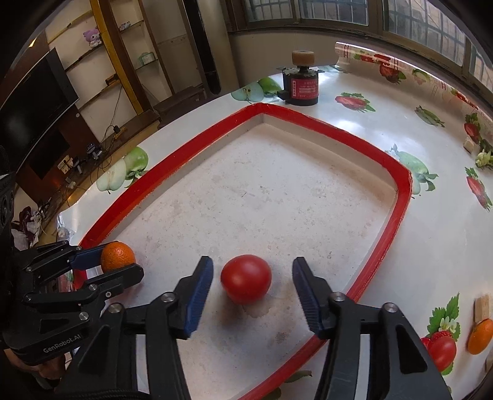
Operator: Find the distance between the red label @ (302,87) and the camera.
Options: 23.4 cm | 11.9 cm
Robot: 23.4 cm
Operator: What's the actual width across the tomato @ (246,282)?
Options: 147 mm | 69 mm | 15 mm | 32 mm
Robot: 32 mm
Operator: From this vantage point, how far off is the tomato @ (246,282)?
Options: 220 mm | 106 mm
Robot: 106 mm
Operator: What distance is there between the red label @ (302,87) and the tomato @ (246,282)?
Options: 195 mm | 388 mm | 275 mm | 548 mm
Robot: 275 mm
